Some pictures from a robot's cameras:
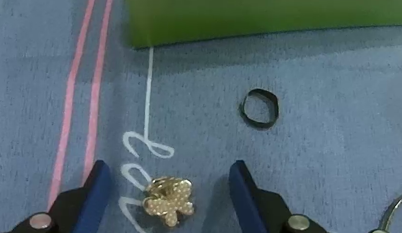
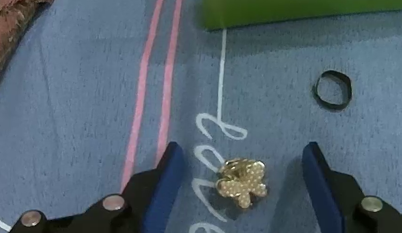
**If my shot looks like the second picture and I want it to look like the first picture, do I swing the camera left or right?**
Right.

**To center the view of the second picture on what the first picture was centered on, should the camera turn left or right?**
Right.

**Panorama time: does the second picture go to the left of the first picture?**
Yes.

